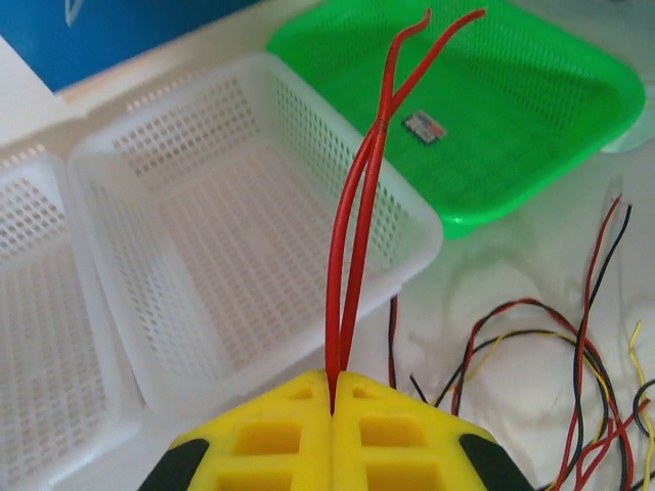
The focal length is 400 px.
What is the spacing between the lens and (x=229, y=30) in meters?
0.502

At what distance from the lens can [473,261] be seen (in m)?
0.415

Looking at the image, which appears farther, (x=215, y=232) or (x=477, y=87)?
(x=477, y=87)

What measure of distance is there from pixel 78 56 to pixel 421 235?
42.8 centimetres

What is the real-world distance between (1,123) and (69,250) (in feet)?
0.530

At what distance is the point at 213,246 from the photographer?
1.535 feet

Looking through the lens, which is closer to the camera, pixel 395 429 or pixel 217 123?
pixel 395 429

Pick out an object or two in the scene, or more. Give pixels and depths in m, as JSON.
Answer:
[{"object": "white basket", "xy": [205, 234], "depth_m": 0.477}]

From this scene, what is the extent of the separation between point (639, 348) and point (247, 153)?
0.471 meters

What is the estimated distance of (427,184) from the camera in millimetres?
467

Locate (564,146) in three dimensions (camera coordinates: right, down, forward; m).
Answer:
(0.270, -0.112, 0.456)

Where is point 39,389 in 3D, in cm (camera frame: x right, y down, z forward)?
(-29.7, 14.9, 41.0)

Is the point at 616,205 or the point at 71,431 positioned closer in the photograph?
the point at 71,431

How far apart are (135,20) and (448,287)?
450mm

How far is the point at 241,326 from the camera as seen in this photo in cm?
41.2

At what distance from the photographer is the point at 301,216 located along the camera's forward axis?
18.47 inches

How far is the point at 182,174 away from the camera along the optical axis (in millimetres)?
517

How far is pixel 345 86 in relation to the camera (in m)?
0.572
